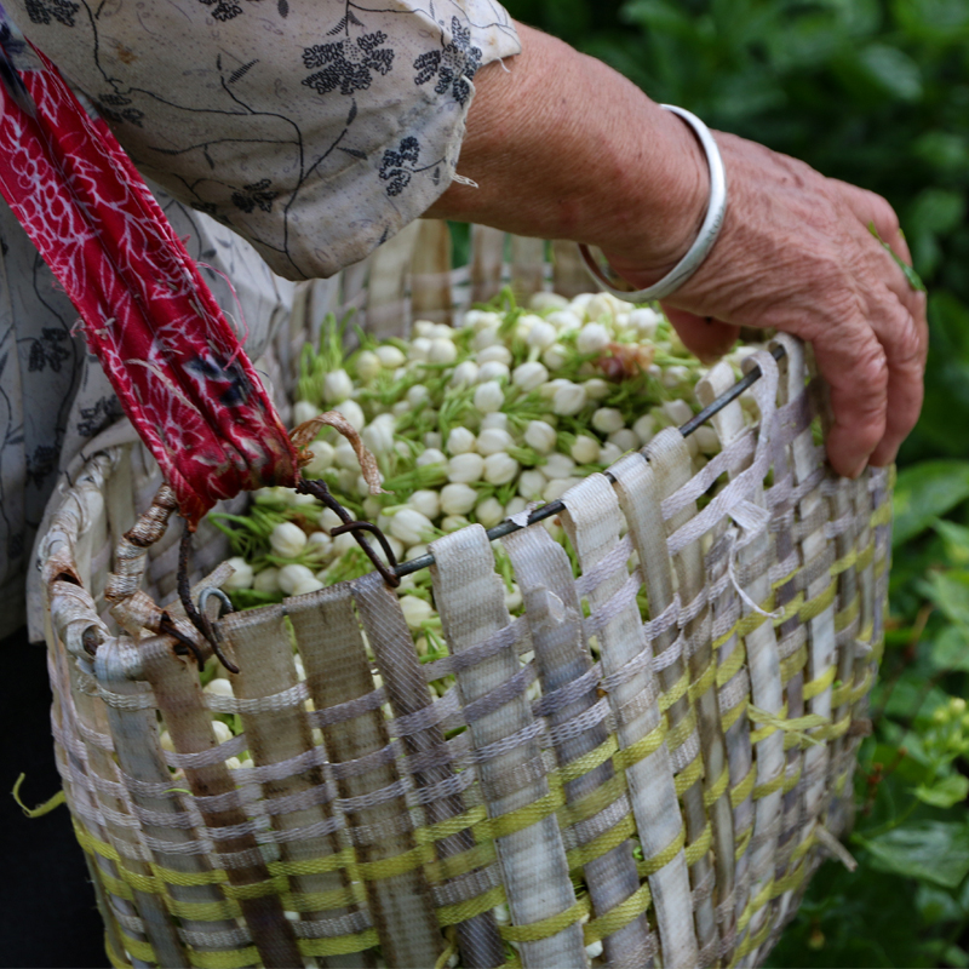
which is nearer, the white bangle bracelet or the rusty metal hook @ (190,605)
The rusty metal hook.
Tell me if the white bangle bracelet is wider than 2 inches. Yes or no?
Yes.
